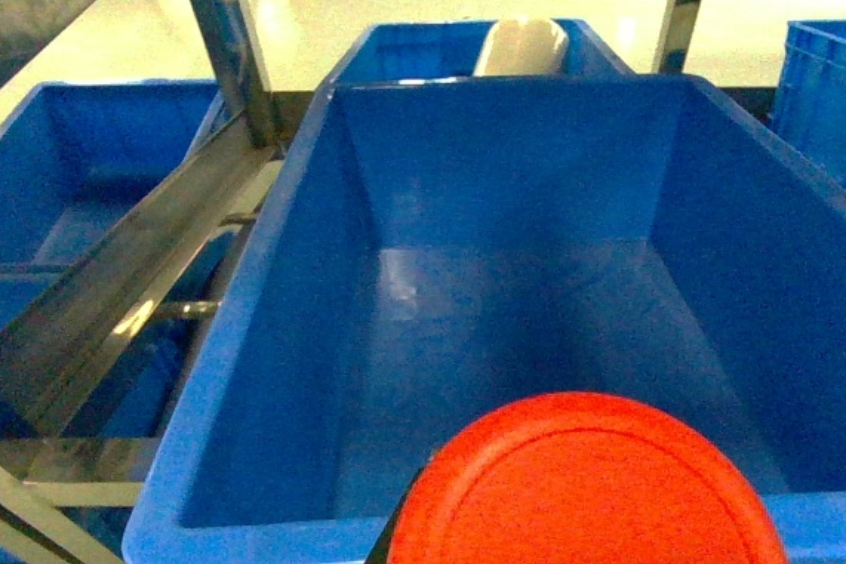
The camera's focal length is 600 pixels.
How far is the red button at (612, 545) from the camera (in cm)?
6.3
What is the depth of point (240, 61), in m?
0.926
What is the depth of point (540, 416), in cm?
6.4
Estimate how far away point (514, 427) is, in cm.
6.4
